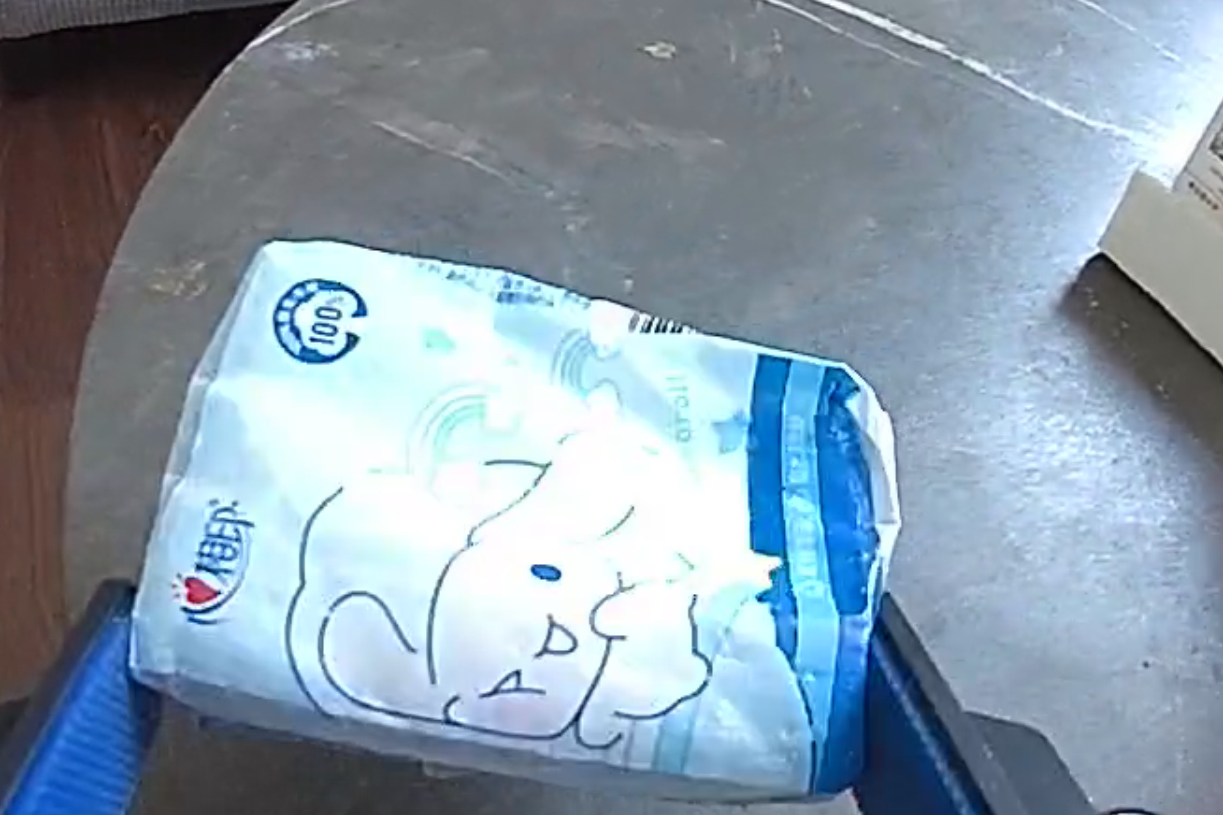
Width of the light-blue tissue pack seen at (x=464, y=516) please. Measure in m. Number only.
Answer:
0.073
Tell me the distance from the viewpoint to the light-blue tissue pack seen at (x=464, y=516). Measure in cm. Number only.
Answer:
10.9
